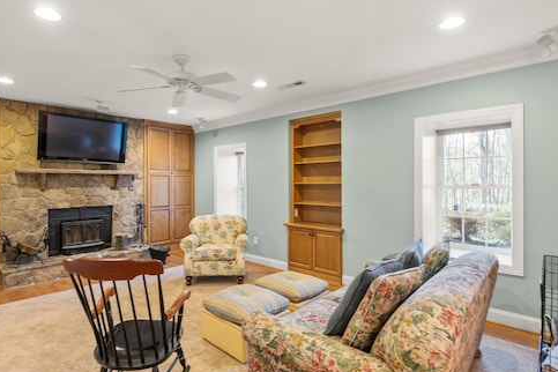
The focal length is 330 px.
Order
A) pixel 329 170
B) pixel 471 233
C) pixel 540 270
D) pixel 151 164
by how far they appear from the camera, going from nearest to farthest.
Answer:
pixel 540 270
pixel 471 233
pixel 329 170
pixel 151 164

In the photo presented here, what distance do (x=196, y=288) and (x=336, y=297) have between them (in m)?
2.23

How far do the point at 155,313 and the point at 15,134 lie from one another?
343cm

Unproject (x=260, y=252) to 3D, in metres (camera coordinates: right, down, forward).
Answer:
(-0.34, 1.14, 5.64)

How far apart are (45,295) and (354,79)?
458 cm

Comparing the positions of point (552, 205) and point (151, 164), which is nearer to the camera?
point (552, 205)

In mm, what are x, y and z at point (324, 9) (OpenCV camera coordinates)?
(302, -1230, 2366)

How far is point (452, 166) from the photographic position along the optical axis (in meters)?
4.04

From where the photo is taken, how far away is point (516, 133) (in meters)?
3.35

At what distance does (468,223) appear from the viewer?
12.9 feet

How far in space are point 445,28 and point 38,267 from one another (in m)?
5.42

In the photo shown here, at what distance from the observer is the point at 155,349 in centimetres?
175

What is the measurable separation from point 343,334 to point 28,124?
5.18 m

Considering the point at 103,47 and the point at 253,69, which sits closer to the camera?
the point at 103,47

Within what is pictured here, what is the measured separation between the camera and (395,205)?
4.12 metres

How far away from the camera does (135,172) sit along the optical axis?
18.4 feet

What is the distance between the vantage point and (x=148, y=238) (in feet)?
19.7

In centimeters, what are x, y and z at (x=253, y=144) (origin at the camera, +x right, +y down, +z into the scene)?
(-46, -71, 570)

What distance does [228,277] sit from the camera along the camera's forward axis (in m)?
4.81

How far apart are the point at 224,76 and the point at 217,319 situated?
207cm

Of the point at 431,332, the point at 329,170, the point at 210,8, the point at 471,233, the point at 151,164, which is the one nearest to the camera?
the point at 431,332

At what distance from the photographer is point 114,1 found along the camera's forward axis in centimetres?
210

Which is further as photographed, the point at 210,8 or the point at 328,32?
the point at 328,32
